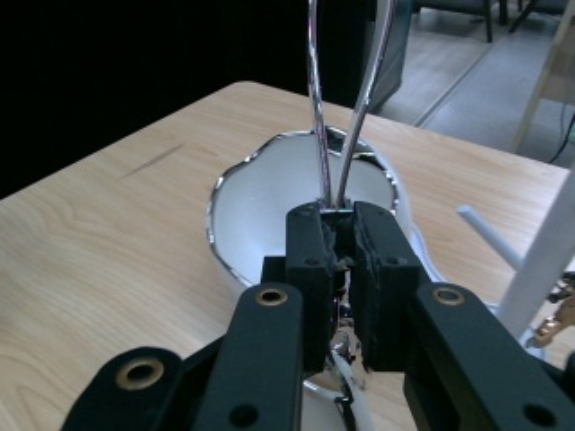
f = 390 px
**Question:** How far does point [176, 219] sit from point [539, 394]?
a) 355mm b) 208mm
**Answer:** a) 355mm

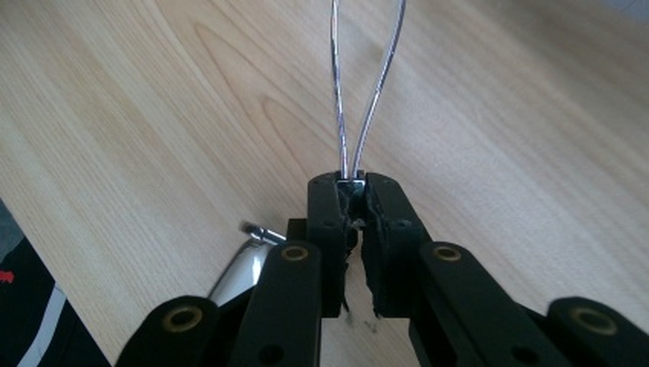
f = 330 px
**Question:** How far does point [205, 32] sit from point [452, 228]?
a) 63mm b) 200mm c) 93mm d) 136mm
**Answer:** d) 136mm

